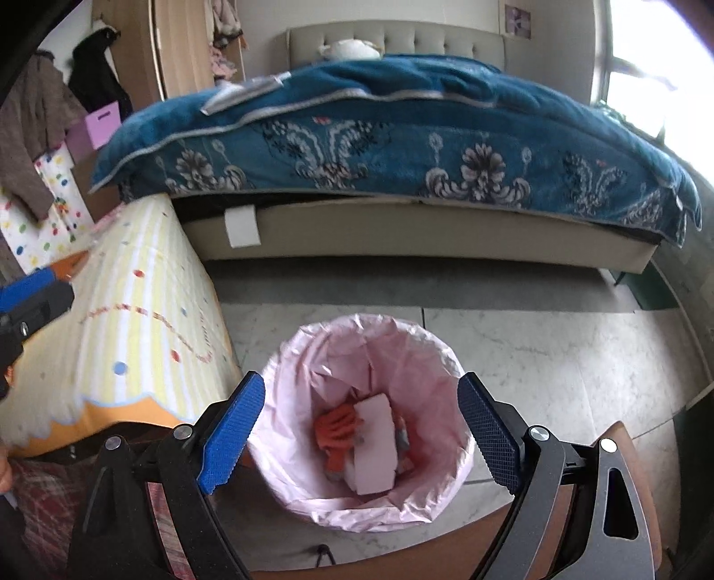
**Question:** How far does the camera sit from the spot at [400, 499]?
**Answer:** about 230 mm

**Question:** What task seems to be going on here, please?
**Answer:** Handling trash at a bin

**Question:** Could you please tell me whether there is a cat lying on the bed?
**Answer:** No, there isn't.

**Question:** Now determine: the spot located at [337, 430] or the spot at [529, 293], which is farther from the camera?
**Answer:** the spot at [529, 293]

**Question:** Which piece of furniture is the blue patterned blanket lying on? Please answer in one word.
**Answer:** Bed

